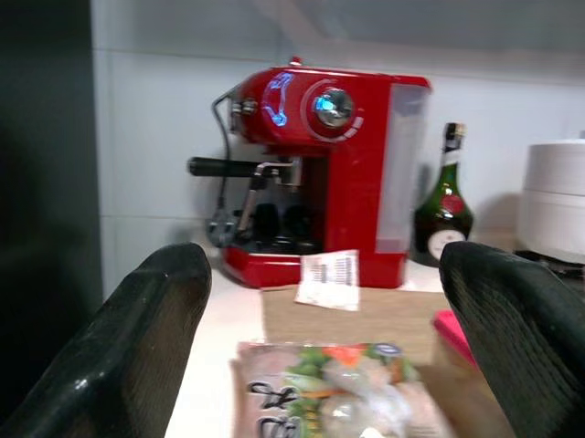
What depth would a depth sensor at the camera report for the spot at pixel (272, 48), in millimeters?
634 mm
The spot at pixel (448, 421) is how far from the camera, in millimeters?
216 mm
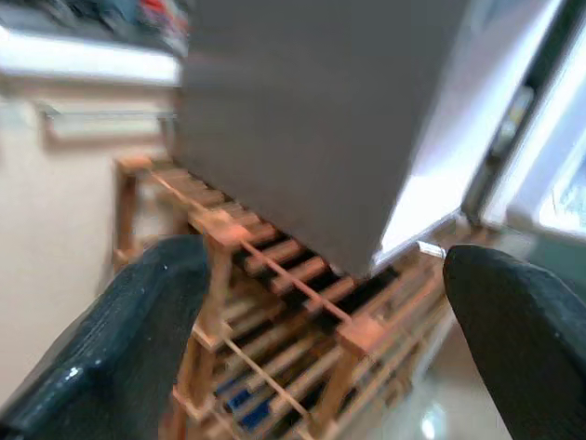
What depth would a depth sensor at the camera report for the spot at pixel (399, 233), in millimeters?
512 mm
The spot at pixel (72, 103) is how far from the camera, in millimeters?
513 mm
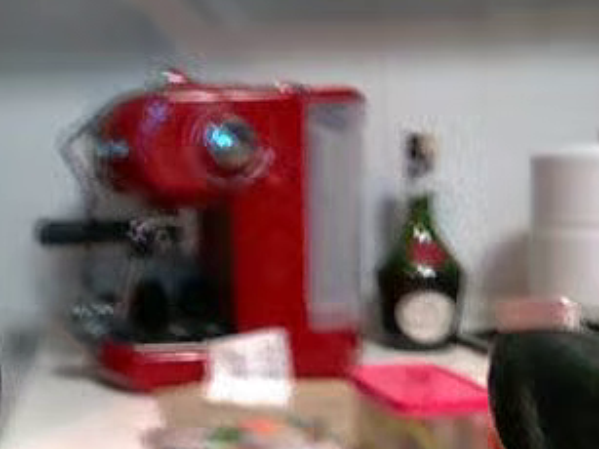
What depth would a depth sensor at the camera report for the spot at pixel (94, 200), in millimeters?
797 mm
The spot at pixel (404, 395) is how far from the camera, in millimeters?
452 mm
